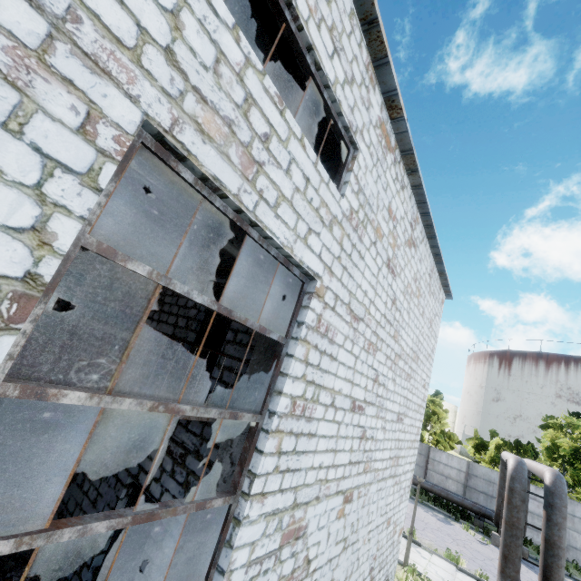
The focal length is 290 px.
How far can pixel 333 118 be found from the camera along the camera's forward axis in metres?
4.56

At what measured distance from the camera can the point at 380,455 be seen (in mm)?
7730

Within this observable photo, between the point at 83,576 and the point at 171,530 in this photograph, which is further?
the point at 83,576

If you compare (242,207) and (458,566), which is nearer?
(242,207)

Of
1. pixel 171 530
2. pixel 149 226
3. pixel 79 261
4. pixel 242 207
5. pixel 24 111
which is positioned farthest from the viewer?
pixel 79 261

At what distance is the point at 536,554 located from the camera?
18.6m

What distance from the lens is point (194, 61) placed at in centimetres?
249

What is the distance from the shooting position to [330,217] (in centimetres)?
454

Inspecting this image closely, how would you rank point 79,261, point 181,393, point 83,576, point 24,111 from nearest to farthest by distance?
1. point 24,111
2. point 181,393
3. point 83,576
4. point 79,261

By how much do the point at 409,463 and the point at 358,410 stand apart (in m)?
6.53

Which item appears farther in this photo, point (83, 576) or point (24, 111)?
point (83, 576)

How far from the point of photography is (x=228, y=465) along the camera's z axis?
438 cm

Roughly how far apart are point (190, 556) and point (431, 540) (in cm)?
1675

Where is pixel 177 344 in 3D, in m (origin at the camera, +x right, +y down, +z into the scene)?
(-2.66, 1.27, 6.83)

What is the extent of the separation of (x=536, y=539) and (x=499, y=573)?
17.0 m

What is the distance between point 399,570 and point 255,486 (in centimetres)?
1206

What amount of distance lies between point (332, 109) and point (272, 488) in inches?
220

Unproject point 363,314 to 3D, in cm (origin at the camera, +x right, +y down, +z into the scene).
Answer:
(149, 49, 592)

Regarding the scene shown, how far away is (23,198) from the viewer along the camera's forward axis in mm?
1709

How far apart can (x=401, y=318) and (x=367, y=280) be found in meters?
2.85

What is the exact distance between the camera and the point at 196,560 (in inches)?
159

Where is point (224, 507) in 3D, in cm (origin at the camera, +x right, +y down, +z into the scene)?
(-82, 270, 361)

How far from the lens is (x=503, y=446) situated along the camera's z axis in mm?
25828
